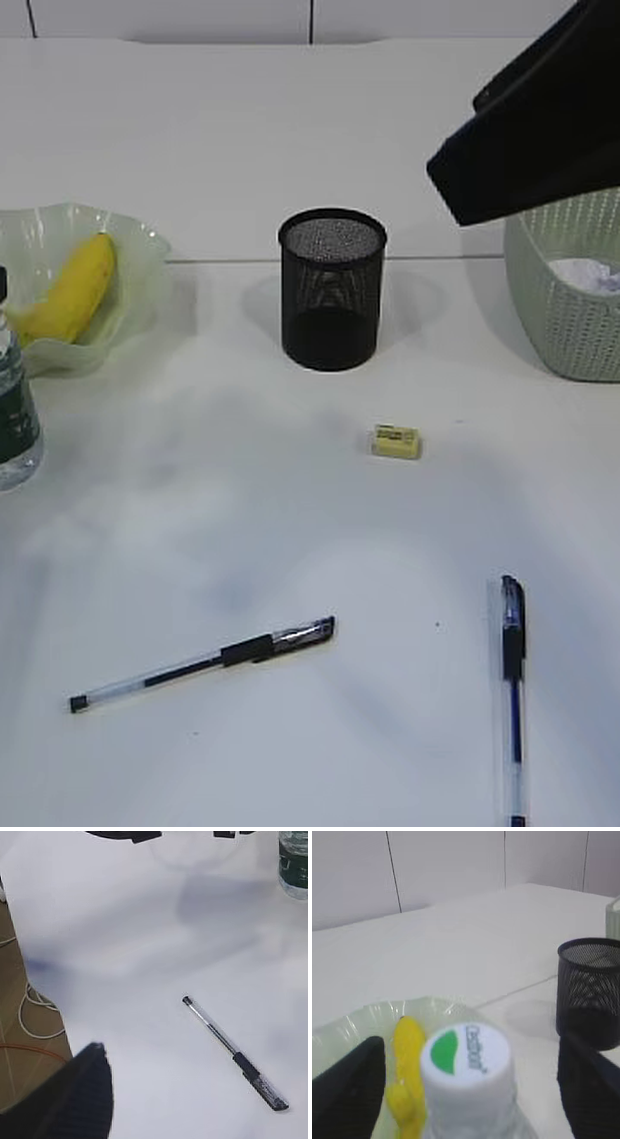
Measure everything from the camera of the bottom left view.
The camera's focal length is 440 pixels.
**fingers to the bottle at 307,846 how far
Use mm. Reply in plain English.**
365 mm away.

